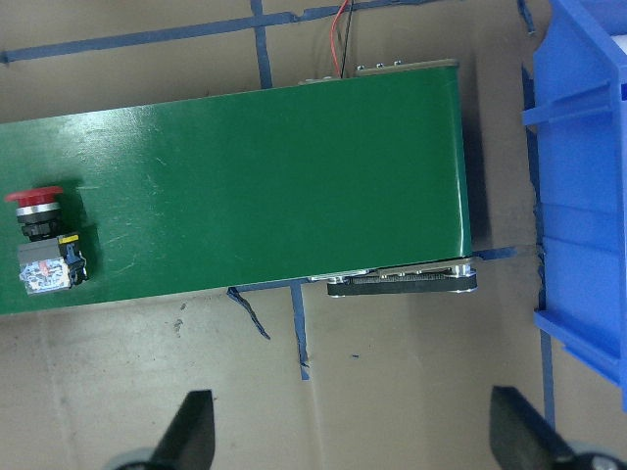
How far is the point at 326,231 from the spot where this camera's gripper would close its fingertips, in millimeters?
213

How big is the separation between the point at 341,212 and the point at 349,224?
1.1 cm

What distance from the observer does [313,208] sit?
36.3 cm

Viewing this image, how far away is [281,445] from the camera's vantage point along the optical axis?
1.517ft

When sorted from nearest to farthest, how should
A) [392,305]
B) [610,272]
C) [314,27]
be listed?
[610,272], [314,27], [392,305]

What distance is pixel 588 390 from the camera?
45.8 cm

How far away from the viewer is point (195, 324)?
0.447 metres

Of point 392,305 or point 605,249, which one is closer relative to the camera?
point 605,249

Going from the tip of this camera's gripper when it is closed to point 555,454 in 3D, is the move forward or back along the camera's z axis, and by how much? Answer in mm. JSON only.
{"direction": "back", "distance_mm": 51}

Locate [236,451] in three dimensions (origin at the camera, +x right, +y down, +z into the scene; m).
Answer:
(-0.080, 0.221, 0.463)

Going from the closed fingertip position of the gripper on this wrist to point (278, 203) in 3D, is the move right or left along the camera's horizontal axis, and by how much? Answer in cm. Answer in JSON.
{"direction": "left", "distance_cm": 4.1}

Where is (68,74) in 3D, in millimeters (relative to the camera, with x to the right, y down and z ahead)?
(-226, -147, 415)

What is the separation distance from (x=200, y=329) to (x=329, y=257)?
0.166 meters

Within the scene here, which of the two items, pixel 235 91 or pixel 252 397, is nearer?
pixel 235 91

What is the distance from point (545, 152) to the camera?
40.5 cm

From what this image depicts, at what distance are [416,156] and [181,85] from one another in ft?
0.733

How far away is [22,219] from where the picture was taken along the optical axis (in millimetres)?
347

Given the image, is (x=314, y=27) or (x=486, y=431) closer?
(x=314, y=27)

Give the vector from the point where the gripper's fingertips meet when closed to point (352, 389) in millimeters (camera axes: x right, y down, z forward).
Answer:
(25, 97, 296)

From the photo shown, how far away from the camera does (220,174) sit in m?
0.359

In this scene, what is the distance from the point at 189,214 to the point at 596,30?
1.053ft

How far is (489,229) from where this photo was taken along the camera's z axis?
0.436 metres

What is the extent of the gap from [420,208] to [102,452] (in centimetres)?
39.9

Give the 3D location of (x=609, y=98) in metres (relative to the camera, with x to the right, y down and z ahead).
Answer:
(0.192, -0.089, 0.295)

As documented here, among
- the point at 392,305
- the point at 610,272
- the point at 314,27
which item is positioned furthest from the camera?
the point at 392,305

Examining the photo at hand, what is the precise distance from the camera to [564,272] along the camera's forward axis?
1.307ft

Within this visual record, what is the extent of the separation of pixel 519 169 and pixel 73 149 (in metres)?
0.388
